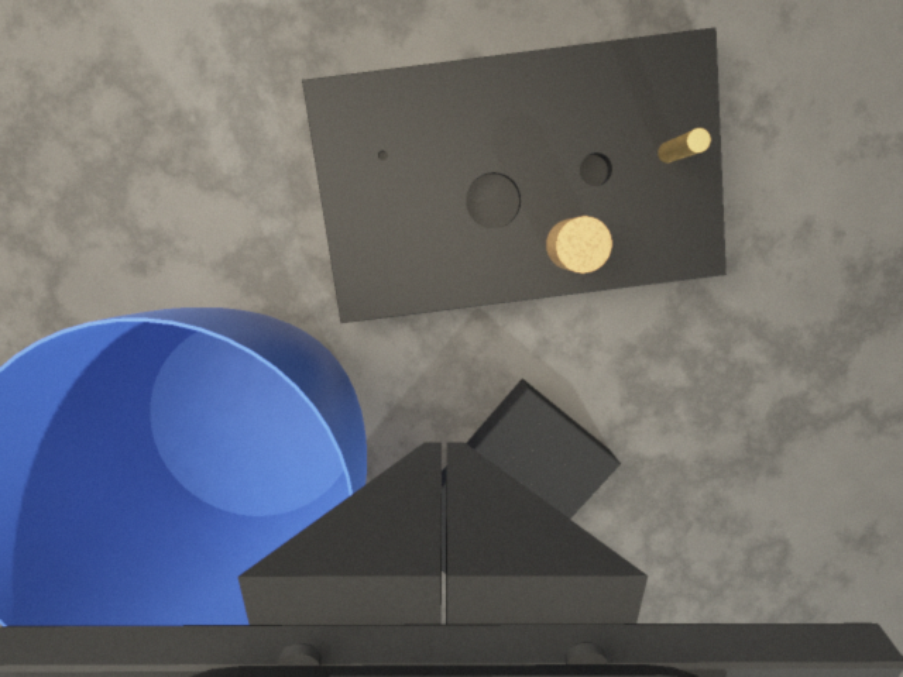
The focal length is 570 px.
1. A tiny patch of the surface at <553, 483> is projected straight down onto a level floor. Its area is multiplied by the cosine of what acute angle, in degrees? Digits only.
0
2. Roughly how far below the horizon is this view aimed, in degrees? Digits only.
80
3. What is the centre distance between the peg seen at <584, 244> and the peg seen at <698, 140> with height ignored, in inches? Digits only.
2.6
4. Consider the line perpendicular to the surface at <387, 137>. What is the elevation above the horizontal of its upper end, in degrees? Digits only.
90
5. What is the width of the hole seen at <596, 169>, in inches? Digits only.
0.7
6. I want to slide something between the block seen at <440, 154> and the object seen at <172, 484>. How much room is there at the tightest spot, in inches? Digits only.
0.6
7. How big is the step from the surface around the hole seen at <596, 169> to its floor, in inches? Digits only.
0.3
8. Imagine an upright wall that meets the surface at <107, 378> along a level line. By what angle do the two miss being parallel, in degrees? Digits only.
10
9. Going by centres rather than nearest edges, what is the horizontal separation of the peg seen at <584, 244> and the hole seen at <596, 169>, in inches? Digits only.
1.5
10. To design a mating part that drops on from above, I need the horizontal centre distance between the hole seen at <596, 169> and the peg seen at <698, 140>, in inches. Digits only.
1.5
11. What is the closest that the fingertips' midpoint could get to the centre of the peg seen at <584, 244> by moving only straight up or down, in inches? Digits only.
3.1
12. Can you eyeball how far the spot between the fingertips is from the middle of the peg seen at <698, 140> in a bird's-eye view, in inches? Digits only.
5.7
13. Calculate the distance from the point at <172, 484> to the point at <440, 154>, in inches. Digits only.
9.3
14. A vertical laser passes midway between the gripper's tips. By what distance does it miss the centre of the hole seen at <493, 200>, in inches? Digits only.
2.7
